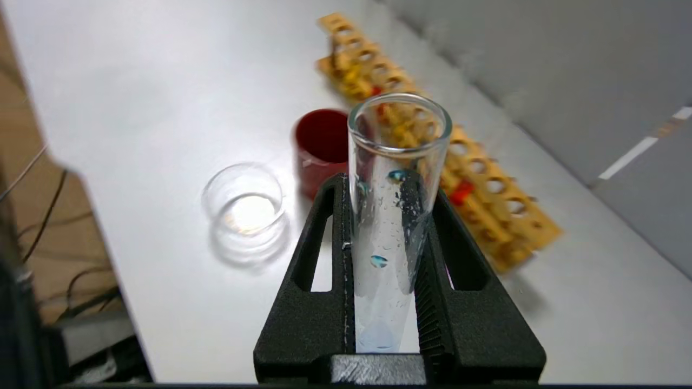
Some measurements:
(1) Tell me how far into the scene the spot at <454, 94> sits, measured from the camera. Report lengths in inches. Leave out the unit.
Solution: 22.7
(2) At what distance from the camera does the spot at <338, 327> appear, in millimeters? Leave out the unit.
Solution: 80
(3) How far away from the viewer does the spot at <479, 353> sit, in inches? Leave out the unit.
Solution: 2.8
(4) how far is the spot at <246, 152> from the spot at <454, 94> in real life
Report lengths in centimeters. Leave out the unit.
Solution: 34.7
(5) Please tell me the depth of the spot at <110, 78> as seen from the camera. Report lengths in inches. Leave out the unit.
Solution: 19.6
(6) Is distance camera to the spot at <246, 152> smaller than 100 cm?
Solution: yes
